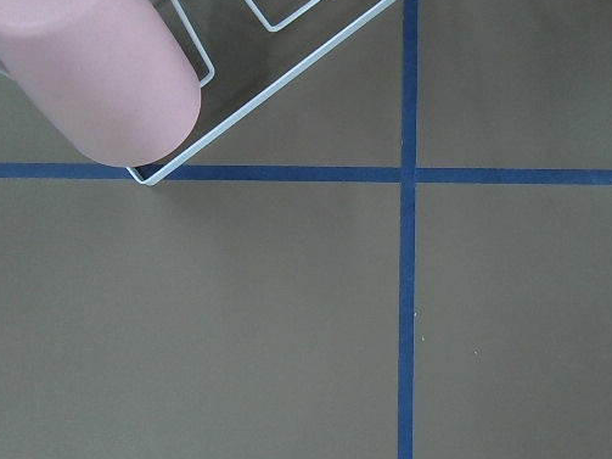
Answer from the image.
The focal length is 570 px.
From where this photo was taken, how far away is the spot at (175, 175) (metres)? Digits only.
Answer:
0.377
More than 0.7 meters between the camera and the spot at (248, 42)?
Answer:
no
What distance is the spot at (299, 266) from the camera at (metres)? Digits only.
Answer:
0.370
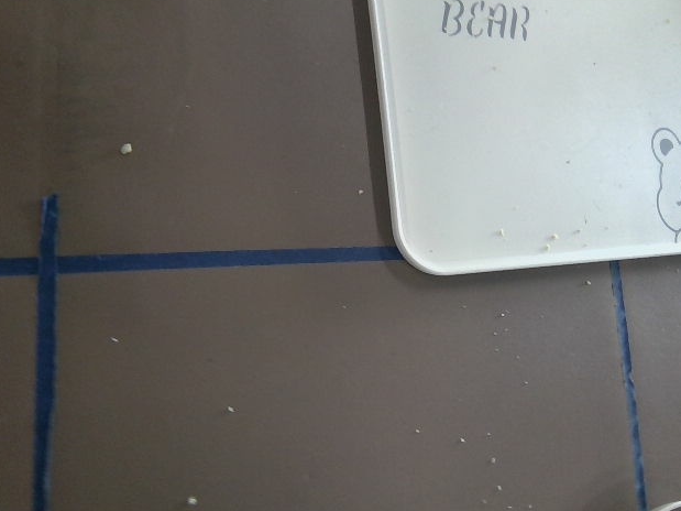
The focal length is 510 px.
From where this photo was taken, how far away is the spot at (574, 162) (metres)? Digits only.
Answer:
0.335
More than 0.12 meters between the camera and the spot at (125, 225)?
Answer:
yes
What distance is the spot at (412, 463) from the camera at (metres)? Digits only.
Answer:
0.280
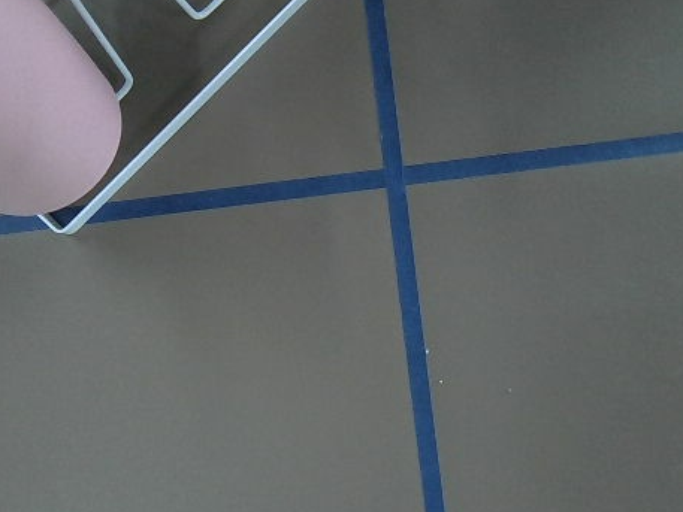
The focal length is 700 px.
From where this photo was taken, how far away is the spot at (72, 508) (metres)? Digits only.
Answer:
0.347
More than 0.58 meters between the camera and the spot at (320, 199)?
Answer:
no
What distance is the spot at (613, 439) from the camera at (metres)? Digits only.
Answer:
0.360
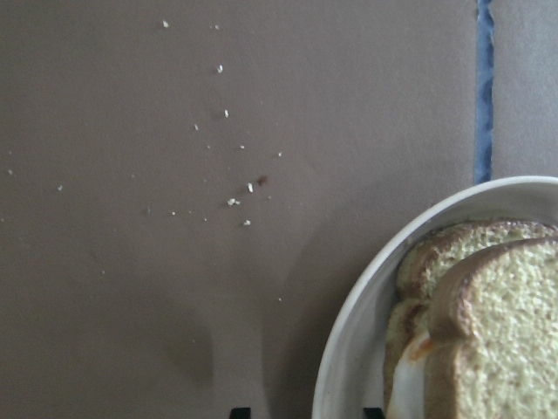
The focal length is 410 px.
From where this photo was taken, how far away is the spot at (248, 98) (metres)? Digits only.
Answer:
0.175
More than 0.07 meters between the camera and the spot at (238, 264)?
Answer:
yes
What distance is the spot at (281, 209) from the camera at (metres)? Digits only.
Answer:
0.178
